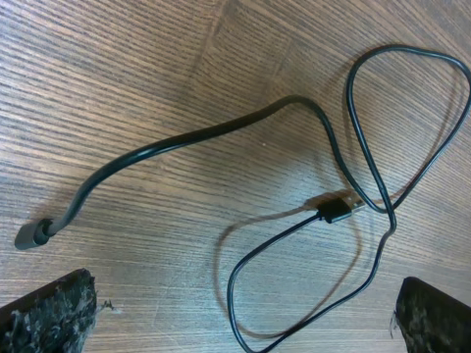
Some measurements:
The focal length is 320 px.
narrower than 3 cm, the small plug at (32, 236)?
yes
